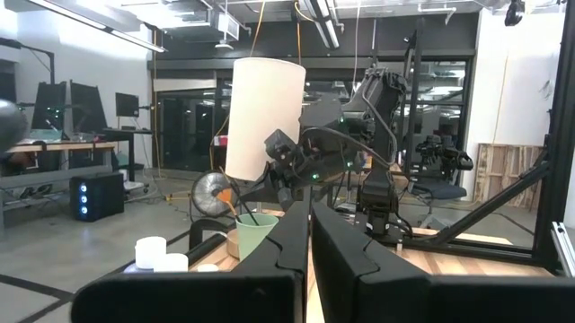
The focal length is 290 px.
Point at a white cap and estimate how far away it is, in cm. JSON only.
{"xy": [172, 261], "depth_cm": 24.5}
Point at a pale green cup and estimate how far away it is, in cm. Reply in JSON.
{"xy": [252, 232], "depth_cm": 51.6}
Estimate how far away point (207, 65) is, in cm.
483.8
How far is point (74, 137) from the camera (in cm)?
340.4
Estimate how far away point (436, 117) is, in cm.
407.8
